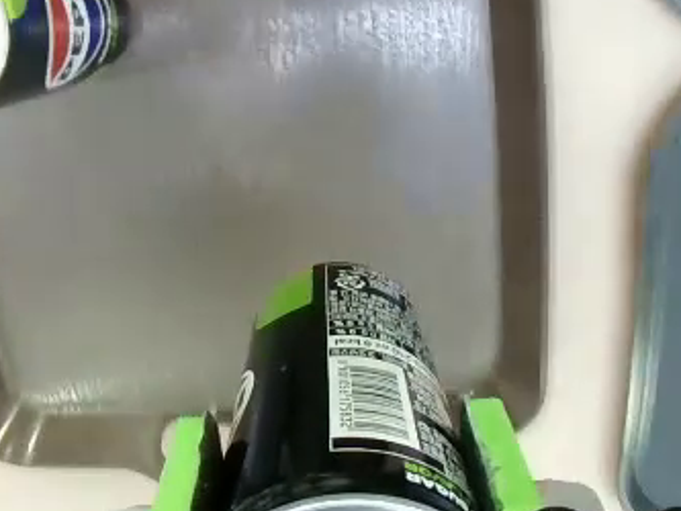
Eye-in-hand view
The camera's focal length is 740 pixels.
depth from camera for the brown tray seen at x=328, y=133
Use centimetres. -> approx. 31.1 cm
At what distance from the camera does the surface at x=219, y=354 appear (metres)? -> approx. 0.348 m
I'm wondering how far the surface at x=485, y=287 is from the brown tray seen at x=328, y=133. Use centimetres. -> approx. 10.1 cm
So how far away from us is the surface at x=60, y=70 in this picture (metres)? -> approx. 0.227 m
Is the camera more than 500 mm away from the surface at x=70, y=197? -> nope
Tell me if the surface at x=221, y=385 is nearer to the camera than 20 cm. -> nope
